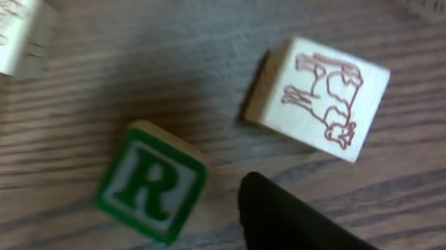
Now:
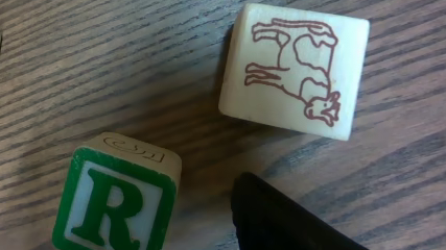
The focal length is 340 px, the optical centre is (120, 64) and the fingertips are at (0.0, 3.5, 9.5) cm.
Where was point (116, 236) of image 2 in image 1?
[149, 205]
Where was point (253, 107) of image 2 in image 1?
[284, 121]
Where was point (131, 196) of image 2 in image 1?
[168, 174]
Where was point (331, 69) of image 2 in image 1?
[353, 104]
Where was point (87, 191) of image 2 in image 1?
[132, 163]
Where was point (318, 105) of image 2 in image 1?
[336, 130]
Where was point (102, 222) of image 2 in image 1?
[139, 191]
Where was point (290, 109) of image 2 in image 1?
[314, 129]
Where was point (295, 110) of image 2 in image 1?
[317, 131]
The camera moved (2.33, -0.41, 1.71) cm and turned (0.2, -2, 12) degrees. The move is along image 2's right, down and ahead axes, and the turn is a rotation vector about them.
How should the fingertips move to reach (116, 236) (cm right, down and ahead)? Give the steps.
Match in image 1: (149, 205)
Lens distortion: small
With the camera's turn undone = (149, 205) rotated by (-0.2, 2, -12) degrees = (190, 197)
Parallax in x = 190 - 116 = 74 px
Pixels from centre = 190 - 120 = 70 px
Depth = (focal length · move right - pixels from centre · move ahead) / parallax = (340 · 2.33 - 70 · 1.71) / 74 = (792.2 - 119.7) / 74 = 672.5 / 74 = 9.1 cm
Right of the camera = (x - centre x) · depth / focal length = (116 - 120) · 9.1 / 340 = -0.1 cm
Down from the camera = (y - centre y) · depth / focal length = (236 - 64) · 9.1 / 340 = 4.6 cm
From the fingertips = (right, down, depth) - fingertips = (-0.1, 4.6, 9.1) - (0.0, 3.5, 9.5) = (-0.1, 1.1, -0.4) cm
Is that point where the fingertips would close? yes
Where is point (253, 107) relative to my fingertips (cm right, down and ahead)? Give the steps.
Match in image 1: (284, 121)
Lens distortion: small
With the camera's turn undone = (284, 121) rotated by (-0.2, 2, -12) degrees = (308, 86)
Parallax in x = 308 - 253 = 55 px
Pixels from centre = 308 - 120 = 188 px
Depth = (focal length · move right - pixels from centre · move ahead) / parallax = (340 · 2.33 - 188 · 1.71) / 55 = (792.2 - 321.48) / 55 = 470.72 / 55 = 8.6 cm
Right of the camera = (x - centre x) · depth / focal length = (253 - 120) · 8.6 / 340 = 3.4 cm
Down from the camera = (y - centre y) · depth / focal length = (107 - 64) · 8.6 / 340 = 1.1 cm
From the fingertips = (right, down, depth) - fingertips = (3.4, 1.1, 8.6) - (0.0, 3.5, 9.5) = (3.4, -2.4, -0.9) cm
Is that point where the fingertips would close? no
